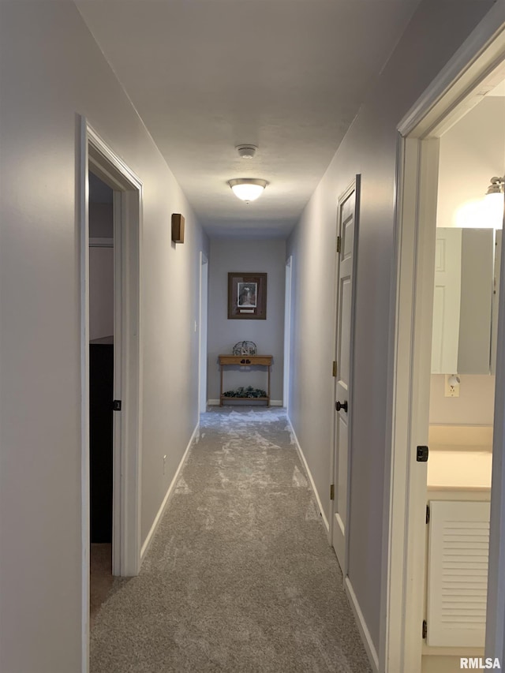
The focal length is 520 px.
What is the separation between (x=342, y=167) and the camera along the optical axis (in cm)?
288

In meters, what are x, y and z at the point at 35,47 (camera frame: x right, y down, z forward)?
(-0.55, -0.74, 1.33)

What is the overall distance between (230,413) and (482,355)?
491 cm

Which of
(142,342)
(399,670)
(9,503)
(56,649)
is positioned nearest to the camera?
(9,503)

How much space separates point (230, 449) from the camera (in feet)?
16.8

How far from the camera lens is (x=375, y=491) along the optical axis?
6.70 feet

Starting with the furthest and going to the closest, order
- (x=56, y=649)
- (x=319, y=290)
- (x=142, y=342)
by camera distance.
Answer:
(x=319, y=290), (x=142, y=342), (x=56, y=649)

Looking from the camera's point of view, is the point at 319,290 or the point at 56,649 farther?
the point at 319,290

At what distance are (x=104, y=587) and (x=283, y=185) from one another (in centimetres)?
291

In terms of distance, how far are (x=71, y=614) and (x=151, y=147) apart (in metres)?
2.28

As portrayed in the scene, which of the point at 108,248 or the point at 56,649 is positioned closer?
the point at 56,649

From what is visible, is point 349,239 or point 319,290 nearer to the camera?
point 349,239

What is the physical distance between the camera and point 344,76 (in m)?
2.07

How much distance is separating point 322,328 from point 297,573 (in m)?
1.60

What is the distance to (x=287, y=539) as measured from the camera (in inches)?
124

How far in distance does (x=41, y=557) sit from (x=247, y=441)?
405 centimetres

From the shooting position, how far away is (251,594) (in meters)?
2.54

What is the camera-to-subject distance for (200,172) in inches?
141

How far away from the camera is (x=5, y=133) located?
3.88ft

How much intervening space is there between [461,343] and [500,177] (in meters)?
0.78

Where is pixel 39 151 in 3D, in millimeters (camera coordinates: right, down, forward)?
(-563, -489, 1373)

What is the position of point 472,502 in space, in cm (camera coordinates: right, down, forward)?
(81, 61, 191)

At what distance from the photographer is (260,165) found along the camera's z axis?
339 cm
